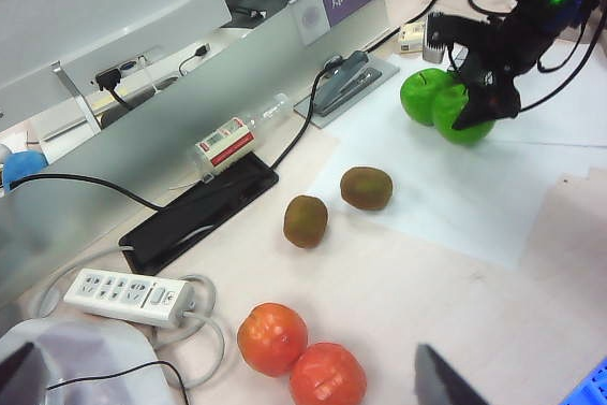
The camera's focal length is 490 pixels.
> To pan the camera from the bottle at pixel (238, 135) toward the green apple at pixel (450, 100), which way should it not turn, right or left? Answer in JSON.
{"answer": "left"}
> If a person has spotted the power strip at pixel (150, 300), is looking leftward in the picture the right advice for finding the green apple? Answer in JSON.
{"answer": "no"}
> Which of the bottle at pixel (238, 135) or the power strip has the larger y coordinate if y increases upward in the image? Answer in JSON.
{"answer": "the bottle"}
